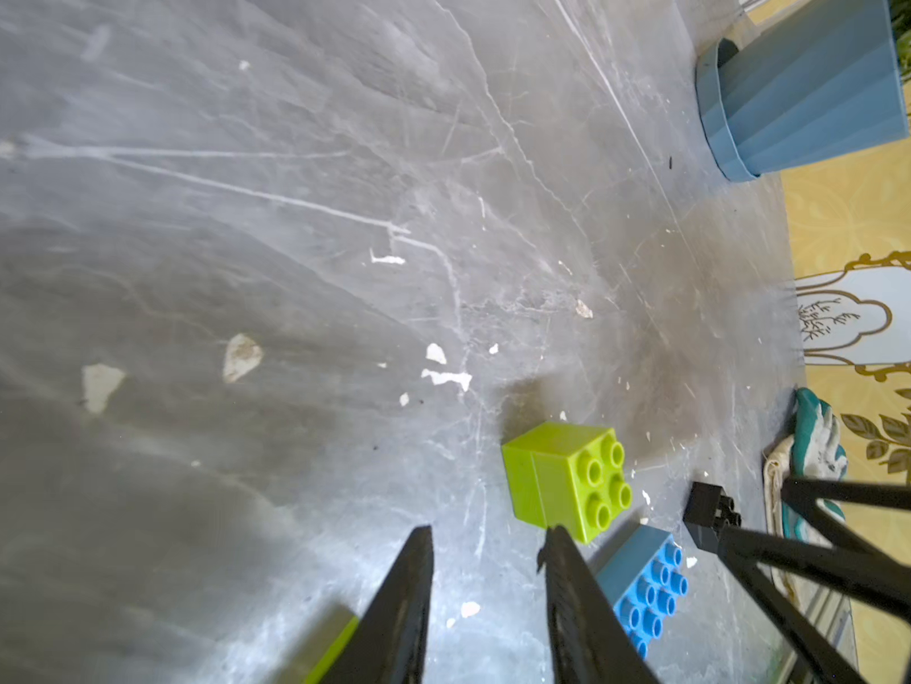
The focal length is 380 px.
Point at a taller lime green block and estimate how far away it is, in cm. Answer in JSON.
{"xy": [562, 464], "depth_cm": 14.0}
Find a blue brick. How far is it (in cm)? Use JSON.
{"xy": [642, 582], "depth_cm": 19.3}
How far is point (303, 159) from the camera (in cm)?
12.8
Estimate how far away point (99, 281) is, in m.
0.094
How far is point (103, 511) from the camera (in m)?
0.090
